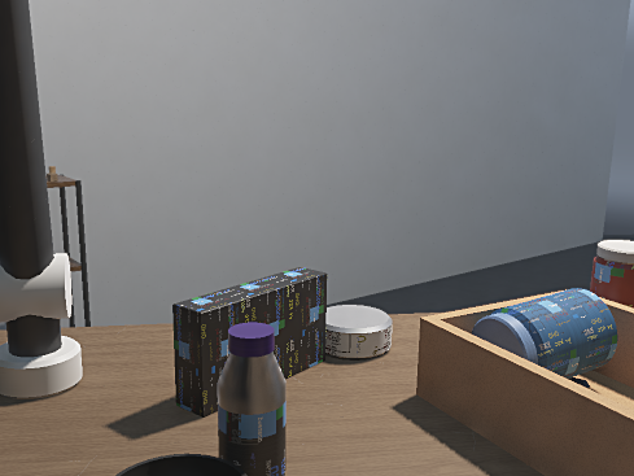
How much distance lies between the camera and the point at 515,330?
58.3cm

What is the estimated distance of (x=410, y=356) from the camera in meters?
0.73

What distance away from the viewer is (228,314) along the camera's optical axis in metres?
0.60

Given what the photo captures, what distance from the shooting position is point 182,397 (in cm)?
60.8

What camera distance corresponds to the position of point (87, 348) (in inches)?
29.33

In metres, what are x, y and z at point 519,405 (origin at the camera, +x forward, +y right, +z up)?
(0.528, 0.154, -0.128)

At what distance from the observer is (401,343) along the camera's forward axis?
0.77 m

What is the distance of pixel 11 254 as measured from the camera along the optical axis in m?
0.60

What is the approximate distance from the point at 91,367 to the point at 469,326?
1.215ft

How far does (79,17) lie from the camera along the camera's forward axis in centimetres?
268.7

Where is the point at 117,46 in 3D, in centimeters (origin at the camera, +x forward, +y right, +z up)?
(279.3, -78.1, 75.0)

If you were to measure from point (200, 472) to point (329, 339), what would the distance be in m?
0.28

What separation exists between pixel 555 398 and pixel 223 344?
0.27 metres

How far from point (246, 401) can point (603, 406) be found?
23.6 cm
